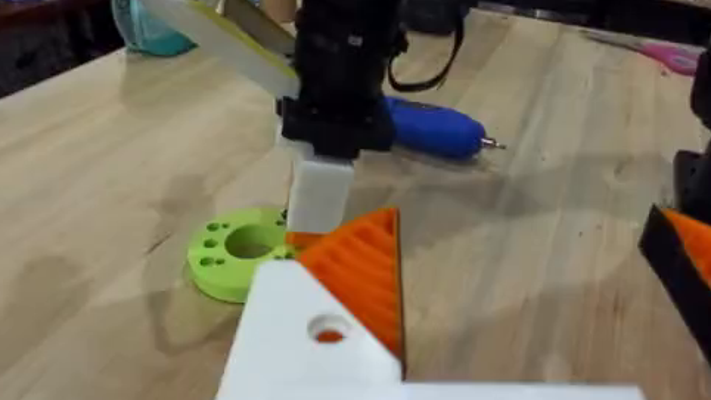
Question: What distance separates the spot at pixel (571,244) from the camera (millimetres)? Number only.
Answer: 420

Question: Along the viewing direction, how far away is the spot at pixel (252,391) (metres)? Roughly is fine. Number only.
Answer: 0.11

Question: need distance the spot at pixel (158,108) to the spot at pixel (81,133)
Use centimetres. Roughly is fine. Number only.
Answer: 8

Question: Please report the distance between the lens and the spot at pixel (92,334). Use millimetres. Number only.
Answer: 354

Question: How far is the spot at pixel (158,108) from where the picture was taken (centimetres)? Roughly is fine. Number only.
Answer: 60

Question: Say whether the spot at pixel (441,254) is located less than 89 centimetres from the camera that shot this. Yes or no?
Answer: yes

